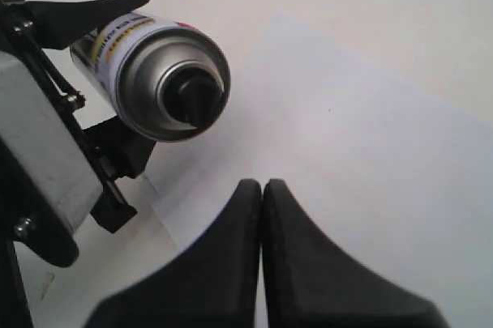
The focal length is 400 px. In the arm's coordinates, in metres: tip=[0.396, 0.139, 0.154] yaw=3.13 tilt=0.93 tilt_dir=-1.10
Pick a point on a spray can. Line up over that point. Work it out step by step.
Spray can: pixel (162, 73)
Where the gripper would land: (402, 273)
Gap right in the picture: about -0.067 m
Gap up in the picture: about 0.084 m
Picture right, in the arm's axes = (cos(yaw), sin(yaw)) = (cos(3.13), sin(3.13)) = (-1.000, 0.012)
Picture up, in the arm's axes = (-sin(yaw), cos(yaw)) = (-0.012, -1.000)
Move = gap right * picture right + gap up * picture up = -0.067 * (-1.000, 0.012) + 0.084 * (-0.012, -1.000) = (0.066, -0.085) m
Target = tip + move = (0.396, 0.139) + (0.066, -0.085) = (0.462, 0.054) m
Distance to move = sqrt(0.066^2 + (-0.085)^2) = 0.108 m
Lined up before the move (within 0.02 m)? 0.108 >= 0.02, so no
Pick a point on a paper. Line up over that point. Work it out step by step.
Paper: pixel (405, 180)
Where the gripper would land: (402, 273)
Gap right in the picture: about 0.010 m
Gap up in the picture: about 0.062 m
Picture right, in the arm's axes = (cos(yaw), sin(yaw)) = (cos(3.13), sin(3.13)) = (-1.000, 0.012)
Picture up, in the arm's axes = (-sin(yaw), cos(yaw)) = (-0.012, -1.000)
Move = gap right * picture right + gap up * picture up = 0.010 * (-1.000, 0.012) + 0.062 * (-0.012, -1.000) = (-0.011, -0.062) m
Target = tip + move = (0.396, 0.139) + (-0.011, -0.062) = (0.385, 0.077) m
Distance to move = sqrt((-0.011)^2 + (-0.062)^2) = 0.063 m
Lined up before the move (within 0.02 m)? 0.063 >= 0.02, so no
